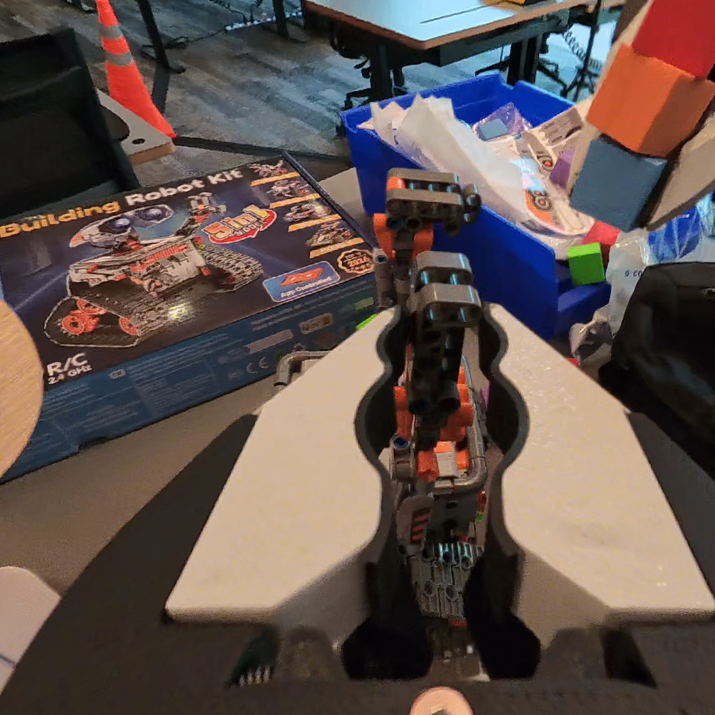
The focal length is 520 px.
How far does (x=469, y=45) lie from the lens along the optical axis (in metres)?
2.17

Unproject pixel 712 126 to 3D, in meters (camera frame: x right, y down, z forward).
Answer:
(0.120, -0.078, 0.157)

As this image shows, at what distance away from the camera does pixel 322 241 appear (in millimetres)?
437

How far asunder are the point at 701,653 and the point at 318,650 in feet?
0.14

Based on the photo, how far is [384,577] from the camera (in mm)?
73

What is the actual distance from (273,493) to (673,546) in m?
0.06

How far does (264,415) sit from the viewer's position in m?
0.10

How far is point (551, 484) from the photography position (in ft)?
0.25

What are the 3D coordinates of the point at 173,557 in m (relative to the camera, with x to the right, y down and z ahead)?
(-0.024, 0.027, 0.074)

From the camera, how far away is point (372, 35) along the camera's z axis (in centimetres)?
228.2

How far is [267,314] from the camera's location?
38.8 cm

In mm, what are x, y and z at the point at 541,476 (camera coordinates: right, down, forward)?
(29, 19, 77)

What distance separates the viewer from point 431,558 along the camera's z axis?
9.26 inches

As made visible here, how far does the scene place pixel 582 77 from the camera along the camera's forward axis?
2.74 meters
